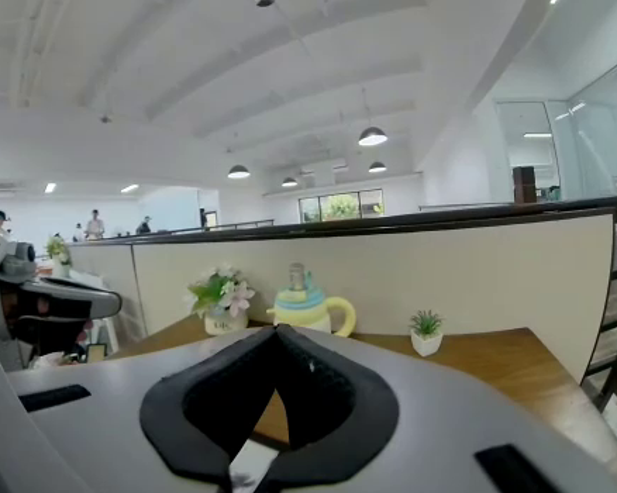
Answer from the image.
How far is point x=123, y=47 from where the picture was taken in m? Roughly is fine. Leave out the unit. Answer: 1.4
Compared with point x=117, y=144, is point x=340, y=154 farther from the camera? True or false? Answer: true
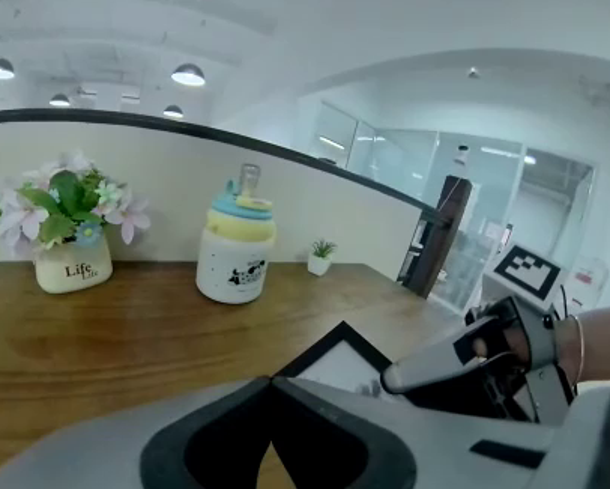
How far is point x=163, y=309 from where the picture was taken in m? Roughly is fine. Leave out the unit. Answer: 0.3
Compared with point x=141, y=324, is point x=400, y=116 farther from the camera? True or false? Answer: true
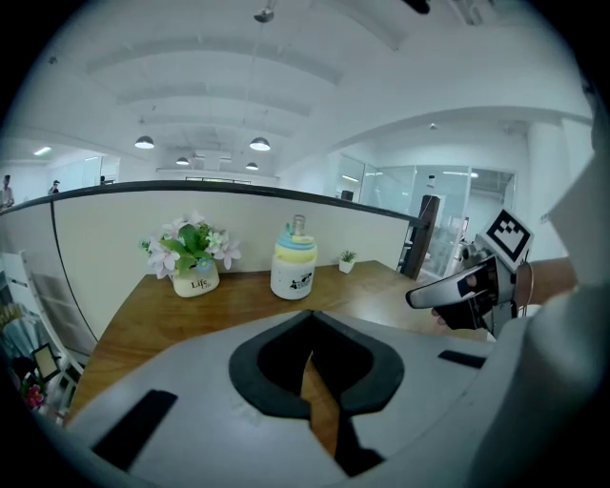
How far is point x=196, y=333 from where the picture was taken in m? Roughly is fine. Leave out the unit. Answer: 0.2
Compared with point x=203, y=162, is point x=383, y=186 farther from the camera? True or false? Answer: false
